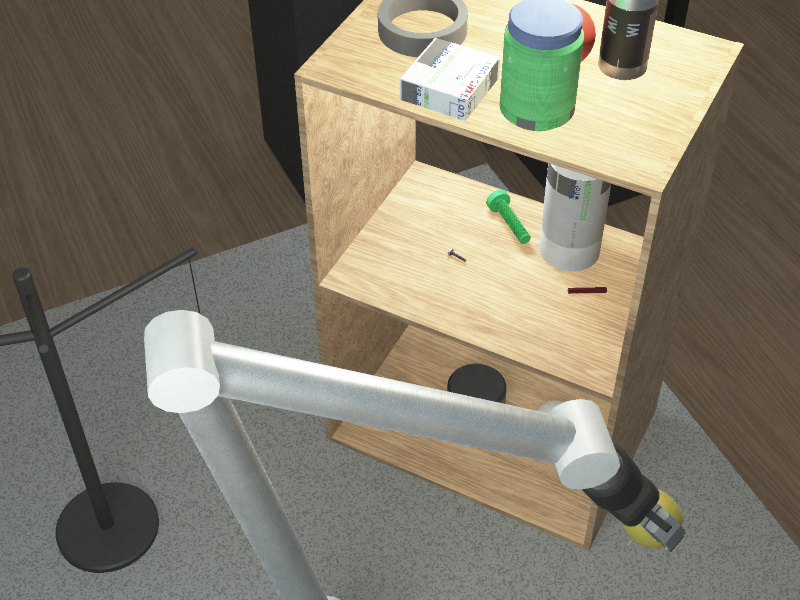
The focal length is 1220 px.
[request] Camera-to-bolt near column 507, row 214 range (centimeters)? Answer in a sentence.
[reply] From the lens, the bolt near column 507, row 214 is about 155 cm away.
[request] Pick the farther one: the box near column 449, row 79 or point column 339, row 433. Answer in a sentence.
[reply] Of the box near column 449, row 79 and point column 339, row 433, the one farther from the camera is point column 339, row 433.
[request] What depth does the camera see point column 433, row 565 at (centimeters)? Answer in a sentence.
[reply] Along the camera's viewing axis, point column 433, row 565 is 160 cm out.
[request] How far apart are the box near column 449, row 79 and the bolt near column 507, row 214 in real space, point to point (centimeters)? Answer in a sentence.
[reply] From the box near column 449, row 79 to the bolt near column 507, row 214 it is 36 cm.
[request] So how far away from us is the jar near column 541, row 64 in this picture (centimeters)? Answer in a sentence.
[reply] The jar near column 541, row 64 sits 114 cm from the camera.
